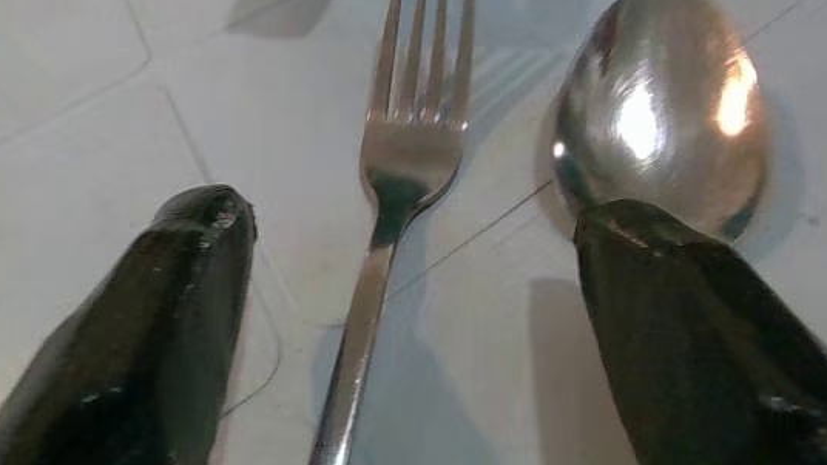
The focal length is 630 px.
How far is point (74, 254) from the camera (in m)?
0.141
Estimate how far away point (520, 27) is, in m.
0.172
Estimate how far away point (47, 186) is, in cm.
15.5
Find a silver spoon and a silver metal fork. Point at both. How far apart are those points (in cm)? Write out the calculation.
Silver spoon: pixel (656, 118), depth: about 11.8 cm
Silver metal fork: pixel (383, 196), depth: about 13.2 cm
Gap across the image: about 5.3 cm
Depth gap = 13.2 - 11.8 = 1.4 cm
Total distance = sqrt(gap across the image^2 + depth gap^2) = sqrt(5.3^2 + 1.4^2) = 5.5 cm
